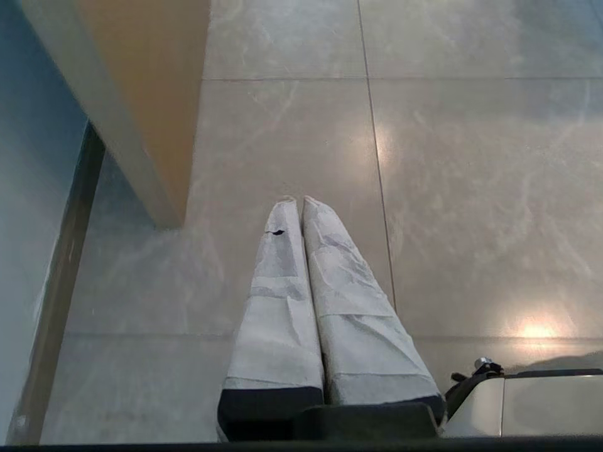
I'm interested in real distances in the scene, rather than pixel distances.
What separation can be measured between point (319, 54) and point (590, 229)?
2.331 ft

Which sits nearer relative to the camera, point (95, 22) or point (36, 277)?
point (95, 22)

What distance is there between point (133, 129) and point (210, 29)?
2.186 feet

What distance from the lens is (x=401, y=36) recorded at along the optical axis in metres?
1.089

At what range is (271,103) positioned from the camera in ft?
3.178

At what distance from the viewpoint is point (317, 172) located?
0.890 m

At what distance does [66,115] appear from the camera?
0.748m

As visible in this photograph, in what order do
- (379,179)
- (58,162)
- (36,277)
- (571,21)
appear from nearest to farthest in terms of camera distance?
(36,277) → (58,162) → (379,179) → (571,21)

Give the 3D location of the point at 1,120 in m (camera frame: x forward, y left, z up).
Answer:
(0.564, 0.443, 0.157)

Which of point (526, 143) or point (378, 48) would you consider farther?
point (378, 48)

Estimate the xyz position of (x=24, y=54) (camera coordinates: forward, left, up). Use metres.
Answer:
(0.623, 0.448, 0.279)

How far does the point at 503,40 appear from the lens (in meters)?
1.098

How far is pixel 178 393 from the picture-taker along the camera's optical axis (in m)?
0.673

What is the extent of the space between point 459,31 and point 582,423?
0.994 metres

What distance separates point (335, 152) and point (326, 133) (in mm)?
55

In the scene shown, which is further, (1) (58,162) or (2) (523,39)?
(2) (523,39)

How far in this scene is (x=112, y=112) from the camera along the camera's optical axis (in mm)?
501

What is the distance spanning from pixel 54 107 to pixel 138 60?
27.7 cm

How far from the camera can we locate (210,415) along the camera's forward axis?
665 millimetres

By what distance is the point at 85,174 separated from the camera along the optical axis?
79.7 cm

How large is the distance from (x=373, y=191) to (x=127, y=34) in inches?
21.76

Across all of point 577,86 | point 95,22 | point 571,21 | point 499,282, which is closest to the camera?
point 95,22

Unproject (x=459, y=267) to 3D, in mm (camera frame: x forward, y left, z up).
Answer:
(809, -298, -80)
